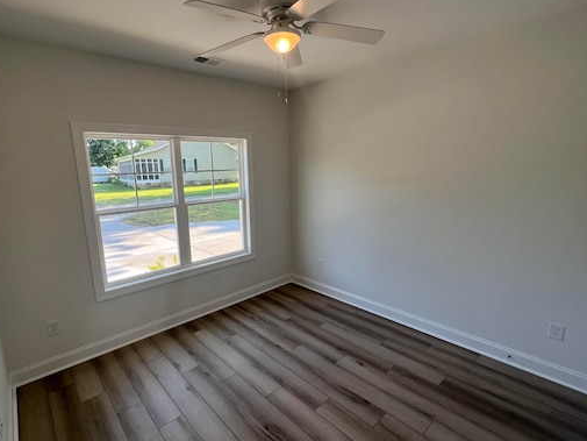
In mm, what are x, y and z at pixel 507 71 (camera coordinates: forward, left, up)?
(2366, -1486, 1046)

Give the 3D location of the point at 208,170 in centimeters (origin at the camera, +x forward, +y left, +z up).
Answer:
(323, 93, 53)

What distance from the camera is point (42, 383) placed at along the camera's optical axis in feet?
6.95

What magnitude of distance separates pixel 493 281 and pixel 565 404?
86 cm

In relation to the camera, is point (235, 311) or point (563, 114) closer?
point (563, 114)

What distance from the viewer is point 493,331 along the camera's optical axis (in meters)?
2.64

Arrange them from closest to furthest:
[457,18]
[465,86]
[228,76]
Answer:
[457,18] → [465,86] → [228,76]

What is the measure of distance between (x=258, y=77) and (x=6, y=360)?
3246mm

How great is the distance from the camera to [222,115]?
316 centimetres

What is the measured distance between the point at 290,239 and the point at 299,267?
0.39 meters

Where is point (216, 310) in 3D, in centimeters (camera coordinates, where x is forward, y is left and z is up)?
(333, 87, -100)

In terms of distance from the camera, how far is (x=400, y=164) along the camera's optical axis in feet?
9.77

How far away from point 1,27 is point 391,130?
300 centimetres

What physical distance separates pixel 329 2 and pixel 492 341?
8.91 ft

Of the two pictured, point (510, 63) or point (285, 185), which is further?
point (285, 185)

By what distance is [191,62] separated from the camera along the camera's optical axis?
2629 millimetres

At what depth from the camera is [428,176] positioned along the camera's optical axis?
2824 mm

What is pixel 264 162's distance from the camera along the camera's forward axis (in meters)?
3.63

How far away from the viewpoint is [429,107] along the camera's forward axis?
2745 millimetres

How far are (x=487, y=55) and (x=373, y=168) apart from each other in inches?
46.5

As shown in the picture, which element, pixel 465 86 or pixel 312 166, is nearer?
pixel 465 86

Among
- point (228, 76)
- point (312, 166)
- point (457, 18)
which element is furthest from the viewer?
point (312, 166)

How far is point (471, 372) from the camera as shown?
2.46 metres
